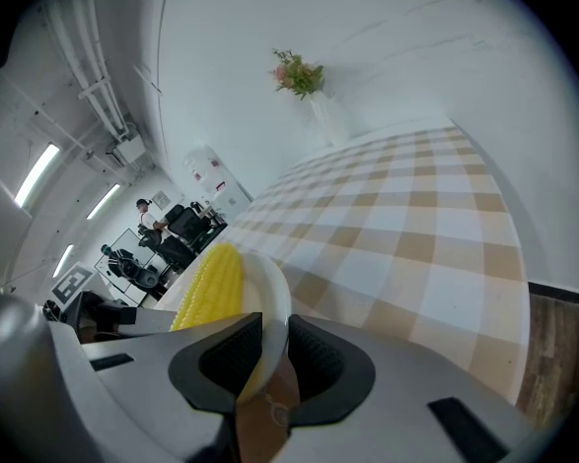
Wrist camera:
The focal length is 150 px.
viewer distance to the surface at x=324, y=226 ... 7.4 in
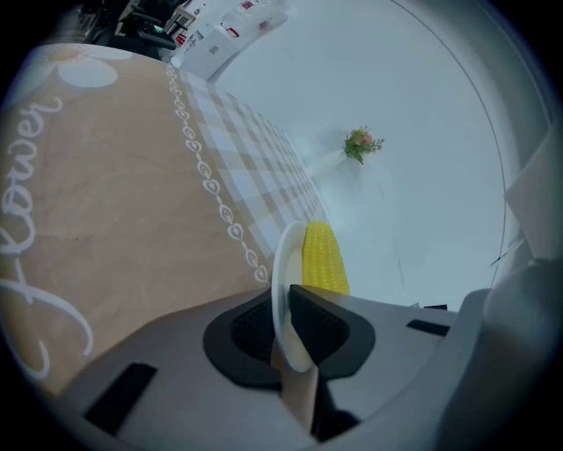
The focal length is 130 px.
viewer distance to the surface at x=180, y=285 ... 2.6 in
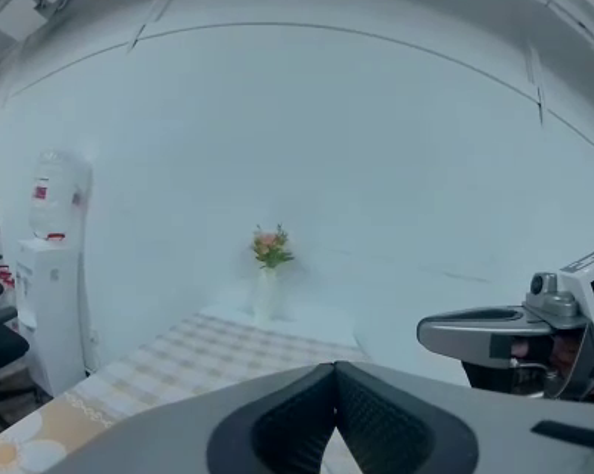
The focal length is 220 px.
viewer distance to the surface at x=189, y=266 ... 34.9 in
